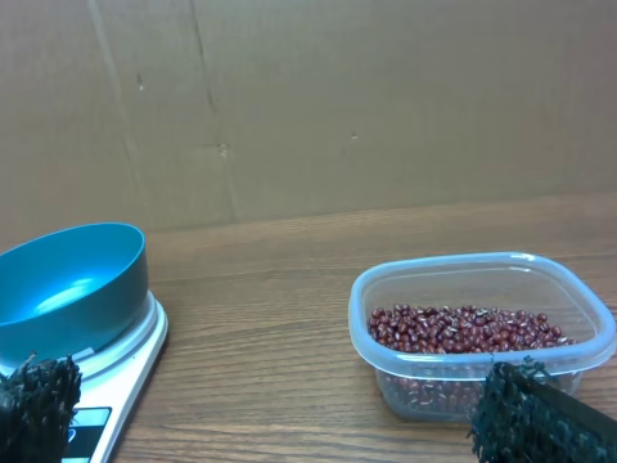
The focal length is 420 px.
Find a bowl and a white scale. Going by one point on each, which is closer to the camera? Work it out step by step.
Bowl: at (79, 283), depth: about 44.2 cm
White scale: at (116, 367), depth: about 35.2 cm
Depths: 35.2 < 44.2
Closer: white scale
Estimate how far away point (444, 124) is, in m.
0.558
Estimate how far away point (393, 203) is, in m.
0.612
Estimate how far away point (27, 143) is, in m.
0.646
